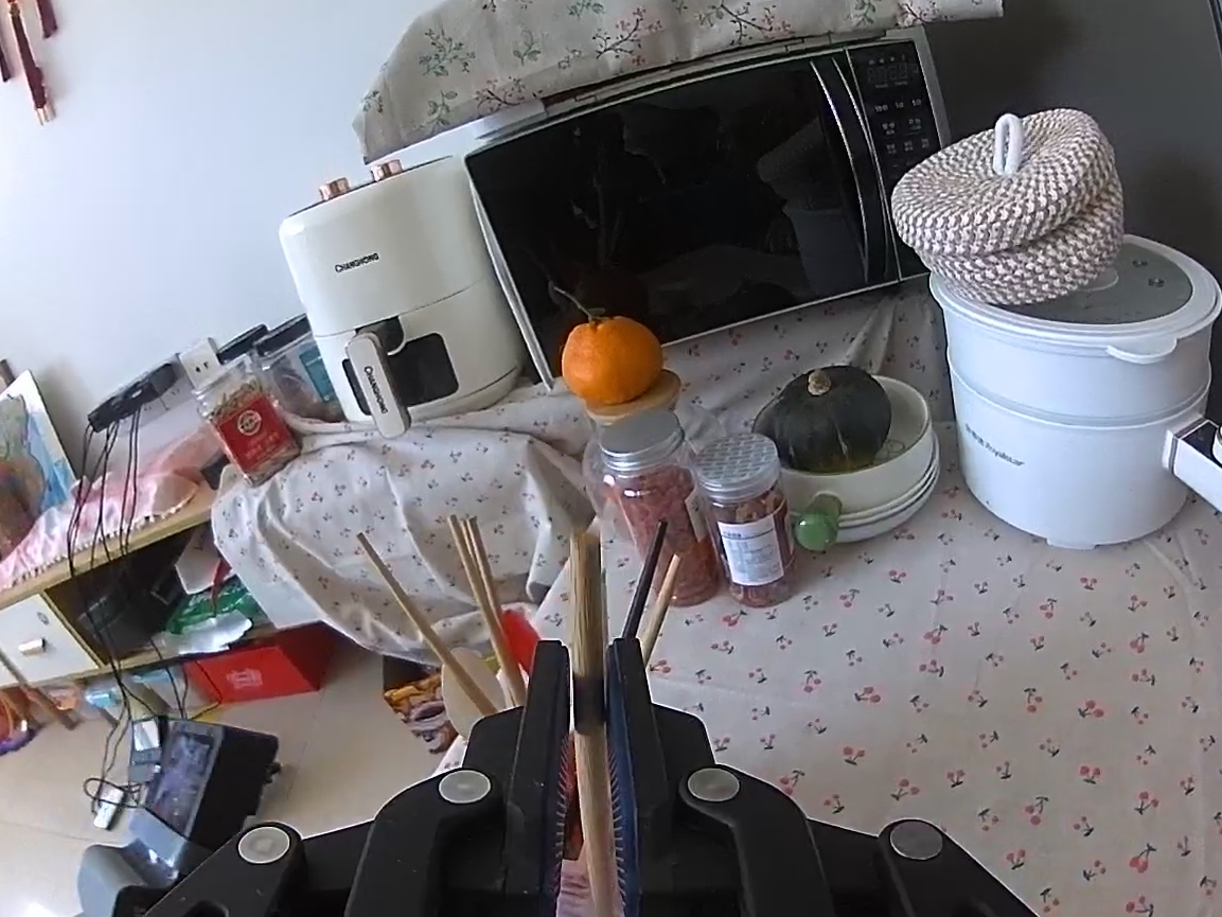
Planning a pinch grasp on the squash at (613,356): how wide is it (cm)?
8.2
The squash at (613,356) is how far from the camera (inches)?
19.9
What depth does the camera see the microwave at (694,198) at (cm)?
54.8
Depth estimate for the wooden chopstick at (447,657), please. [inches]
12.1
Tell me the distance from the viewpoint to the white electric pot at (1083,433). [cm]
32.8
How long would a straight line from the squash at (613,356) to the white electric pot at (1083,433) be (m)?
0.351
